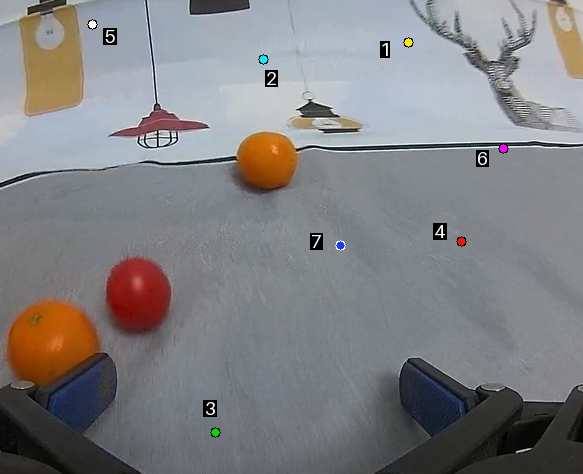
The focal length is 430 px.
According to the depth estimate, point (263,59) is 38.5 centimetres from the camera.
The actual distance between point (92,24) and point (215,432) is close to 37.0 centimetres.
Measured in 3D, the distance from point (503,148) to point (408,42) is 15.3 centimetres.
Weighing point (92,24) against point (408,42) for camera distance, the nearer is point (92,24).
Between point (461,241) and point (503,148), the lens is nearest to point (461,241).
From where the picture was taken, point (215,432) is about 13.5 centimetres away.
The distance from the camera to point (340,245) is 22.0 centimetres.
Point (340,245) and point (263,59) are 24.3 centimetres apart.
